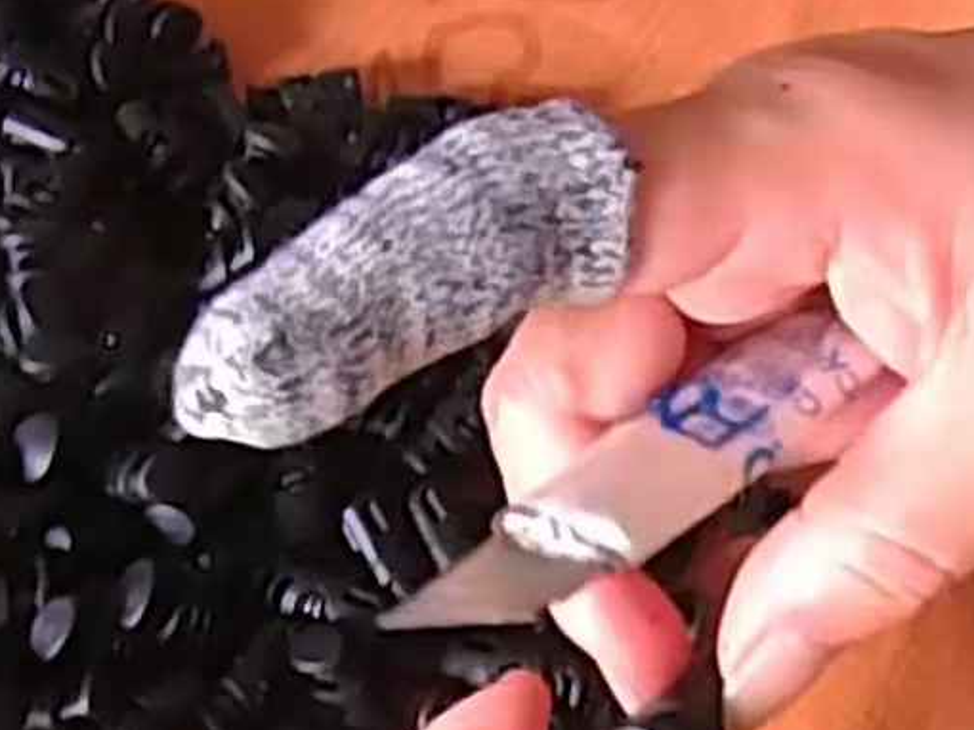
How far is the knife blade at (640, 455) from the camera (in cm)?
17.6
